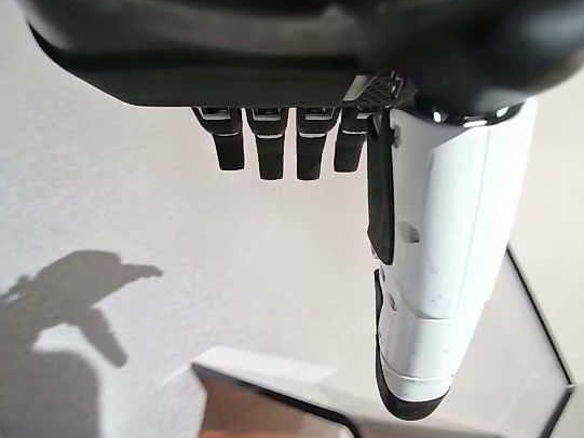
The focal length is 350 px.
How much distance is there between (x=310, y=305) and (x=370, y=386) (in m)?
0.210

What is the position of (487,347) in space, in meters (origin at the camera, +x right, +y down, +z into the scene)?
(0.623, 0.411, 1.140)

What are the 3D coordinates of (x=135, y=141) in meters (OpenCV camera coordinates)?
(-0.274, -0.135, 0.608)

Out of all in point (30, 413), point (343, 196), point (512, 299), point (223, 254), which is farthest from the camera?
point (512, 299)

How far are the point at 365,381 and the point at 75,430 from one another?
0.517 m

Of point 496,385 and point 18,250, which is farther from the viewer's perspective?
point 496,385

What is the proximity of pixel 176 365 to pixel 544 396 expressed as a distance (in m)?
1.363

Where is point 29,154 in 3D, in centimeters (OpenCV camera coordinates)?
(-37.7, -9.3, 50.0)

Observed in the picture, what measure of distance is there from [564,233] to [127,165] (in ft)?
4.717

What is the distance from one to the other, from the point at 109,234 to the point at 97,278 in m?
0.067

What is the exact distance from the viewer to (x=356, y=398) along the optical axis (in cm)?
70.8

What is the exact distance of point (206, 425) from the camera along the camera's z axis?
0.526 meters

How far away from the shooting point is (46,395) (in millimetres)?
429

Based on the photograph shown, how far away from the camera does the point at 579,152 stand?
1.113 meters

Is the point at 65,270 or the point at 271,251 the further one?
the point at 271,251

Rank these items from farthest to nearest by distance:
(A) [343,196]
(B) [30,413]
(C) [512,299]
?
(C) [512,299] → (A) [343,196] → (B) [30,413]

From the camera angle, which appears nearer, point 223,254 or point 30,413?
point 30,413

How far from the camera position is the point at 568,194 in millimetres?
1195

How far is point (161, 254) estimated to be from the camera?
571mm

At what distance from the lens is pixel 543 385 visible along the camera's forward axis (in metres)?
1.294

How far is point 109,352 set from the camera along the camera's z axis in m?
0.484

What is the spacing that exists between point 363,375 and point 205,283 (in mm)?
389

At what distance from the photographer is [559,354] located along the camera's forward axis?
1453 mm
